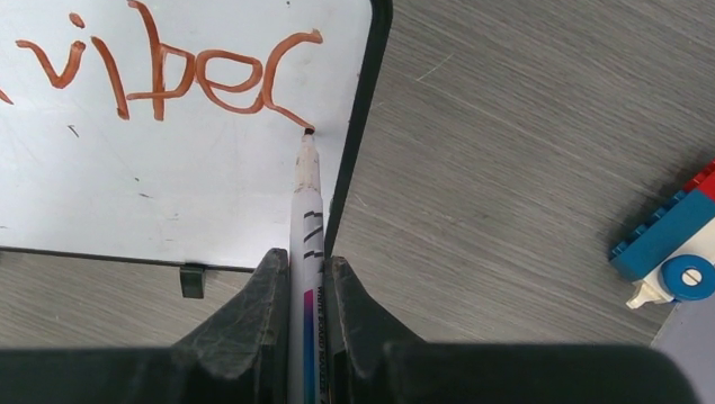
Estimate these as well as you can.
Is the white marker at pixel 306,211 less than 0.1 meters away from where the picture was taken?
no
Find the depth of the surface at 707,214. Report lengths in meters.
0.314 meters
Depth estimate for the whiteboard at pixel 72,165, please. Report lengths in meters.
0.202 meters
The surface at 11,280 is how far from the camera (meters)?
0.299 meters
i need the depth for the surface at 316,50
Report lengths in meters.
0.148 meters
